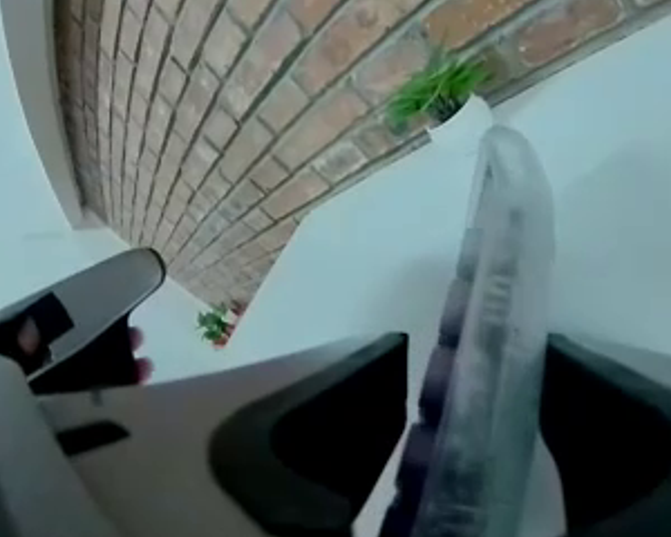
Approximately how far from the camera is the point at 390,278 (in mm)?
292

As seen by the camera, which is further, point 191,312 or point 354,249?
point 191,312

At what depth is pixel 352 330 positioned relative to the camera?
29.8 cm

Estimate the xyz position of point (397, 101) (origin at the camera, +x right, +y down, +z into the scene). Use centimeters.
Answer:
(4.7, -14.3, 27.0)

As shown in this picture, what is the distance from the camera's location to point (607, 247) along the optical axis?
13.0 cm

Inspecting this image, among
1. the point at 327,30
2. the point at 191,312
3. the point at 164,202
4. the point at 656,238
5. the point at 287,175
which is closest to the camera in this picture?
the point at 656,238

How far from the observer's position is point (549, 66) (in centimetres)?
22.4

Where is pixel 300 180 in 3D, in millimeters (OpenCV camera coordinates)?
(-62, -144, 581)

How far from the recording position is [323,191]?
575 mm

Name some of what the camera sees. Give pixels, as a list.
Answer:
- calculator [479, 341]

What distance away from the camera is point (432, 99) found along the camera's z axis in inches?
9.60

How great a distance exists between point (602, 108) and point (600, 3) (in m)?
0.106

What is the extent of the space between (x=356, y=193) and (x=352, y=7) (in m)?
0.250

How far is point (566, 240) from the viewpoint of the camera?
15.4cm

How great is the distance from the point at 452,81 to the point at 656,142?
6.55 inches

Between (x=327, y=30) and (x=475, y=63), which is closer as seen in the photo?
(x=475, y=63)

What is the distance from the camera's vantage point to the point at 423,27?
0.856ft

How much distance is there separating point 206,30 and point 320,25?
19.5 centimetres
